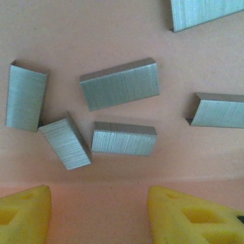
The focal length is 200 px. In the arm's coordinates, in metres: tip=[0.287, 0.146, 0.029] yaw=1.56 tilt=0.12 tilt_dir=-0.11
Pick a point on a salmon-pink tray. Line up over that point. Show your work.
Salmon-pink tray: pixel (86, 40)
Spot straight below the gripper: (100, 175)
Offset right in the image ≈ -0.005 m
Offset up in the image ≈ 0.066 m
Image right, in the arm's axes = (cos(yaw), sin(yaw)) = (cos(1.56), sin(1.56)) = (0.011, 1.000)
Image up, in the arm's axes = (-sin(yaw), cos(yaw)) = (-1.000, 0.011)
Move = offset right × image right + offset up × image up = -0.005 × (0.011, 1.000) + 0.066 × (-1.000, 0.011) = (-0.066, -0.004) m
Goal = tip + move = (0.287, 0.146) + (-0.066, -0.004) = (0.221, 0.142) m
Length of the move = √((-0.066)² + (-0.004)²) = 0.066 m
Lined up already (within 0.02 m)? 0.066 ≥ 0.02, so no
